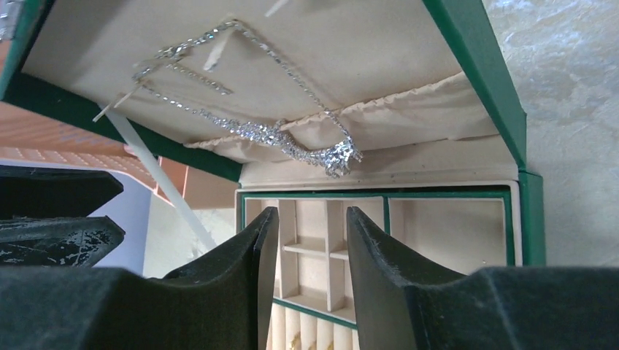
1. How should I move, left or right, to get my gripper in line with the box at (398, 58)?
right
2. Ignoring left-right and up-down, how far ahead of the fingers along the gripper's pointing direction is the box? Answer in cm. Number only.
2.6
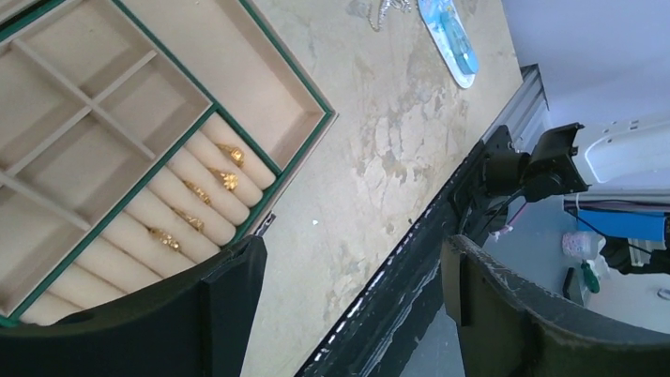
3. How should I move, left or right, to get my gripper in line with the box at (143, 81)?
left
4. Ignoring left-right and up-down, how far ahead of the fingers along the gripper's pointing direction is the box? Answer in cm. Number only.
11.7
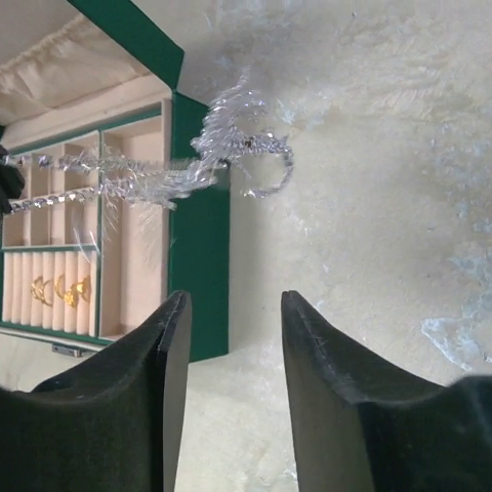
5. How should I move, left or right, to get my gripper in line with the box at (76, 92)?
left
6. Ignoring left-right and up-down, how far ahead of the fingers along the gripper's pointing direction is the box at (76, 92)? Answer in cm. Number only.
21.0
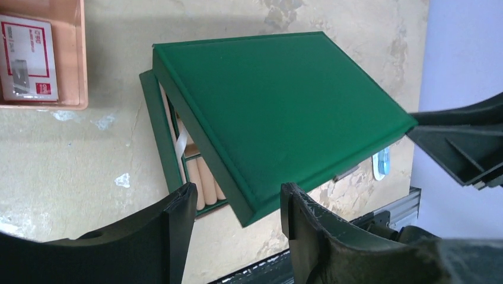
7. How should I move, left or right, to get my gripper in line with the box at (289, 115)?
right
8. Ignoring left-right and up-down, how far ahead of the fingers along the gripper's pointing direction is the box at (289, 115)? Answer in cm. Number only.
8.2
